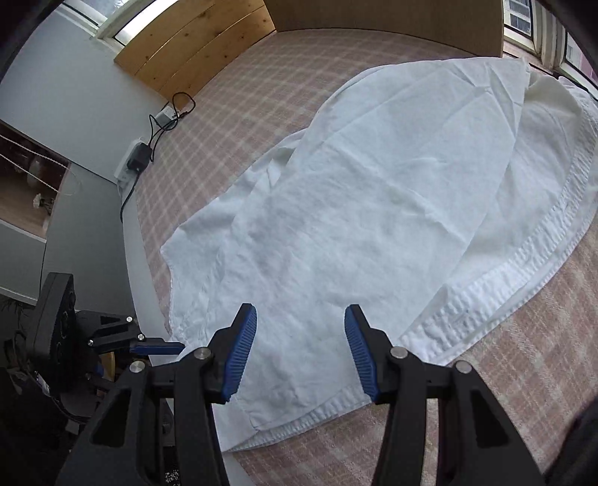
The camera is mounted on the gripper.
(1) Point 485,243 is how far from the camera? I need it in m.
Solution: Point 485,243 sits about 0.130 meters away.
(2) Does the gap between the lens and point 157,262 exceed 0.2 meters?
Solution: Yes
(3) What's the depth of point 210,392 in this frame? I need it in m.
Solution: Roughly 0.063 meters.
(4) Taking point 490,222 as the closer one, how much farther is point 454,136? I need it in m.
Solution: Close to 0.031 meters.
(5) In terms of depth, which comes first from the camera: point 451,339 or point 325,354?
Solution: Point 451,339, I think.
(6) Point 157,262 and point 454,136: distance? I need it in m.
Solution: The distance is about 0.436 meters.
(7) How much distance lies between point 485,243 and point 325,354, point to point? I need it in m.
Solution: approx 0.150 meters
